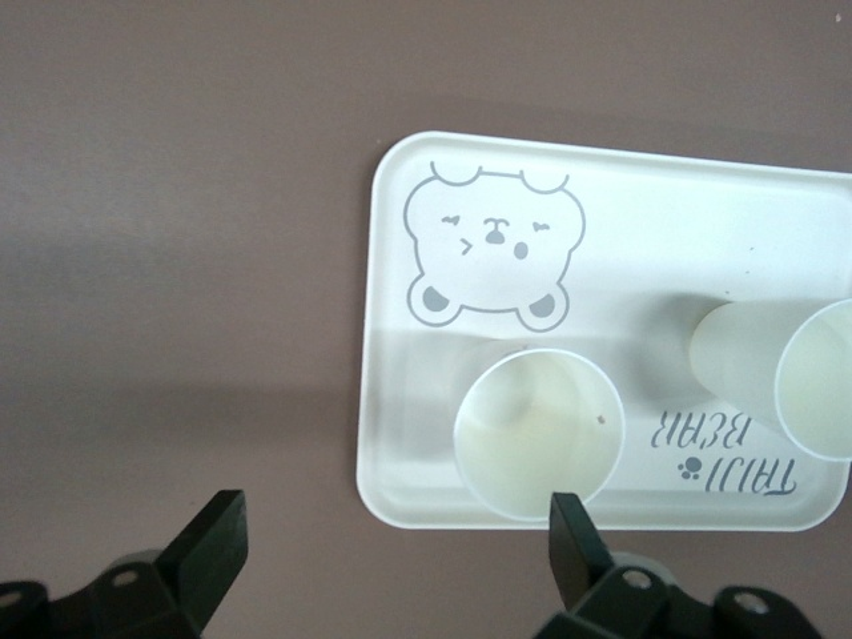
To centre the tray located at column 599, row 253, which direction would be productive to pan, right or left? -> right
On which side of the cup, left or right as the camera sees it, should a brace go so it doesn't tip when the gripper pushes it sideways? -> right
If the gripper's shell got scuffed by the cup, which side, left or right in the camera's view, would the scuff most likely be on? -> right
